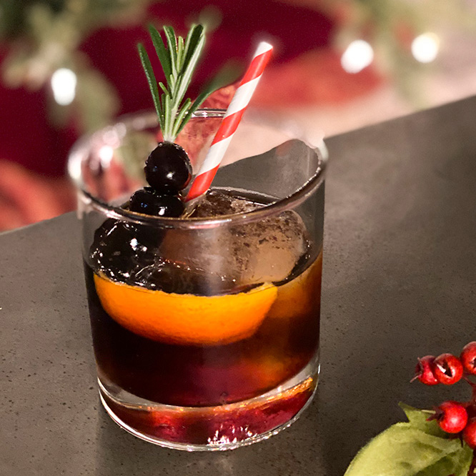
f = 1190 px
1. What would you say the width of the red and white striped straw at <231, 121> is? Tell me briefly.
Width-wise, the red and white striped straw at <231, 121> comes in at 0.5cm.
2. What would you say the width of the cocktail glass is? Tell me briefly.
Width-wise, the cocktail glass comes in at 7.8cm.
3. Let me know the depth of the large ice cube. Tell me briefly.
From where the picture was taken, the large ice cube is about 38.8cm away.
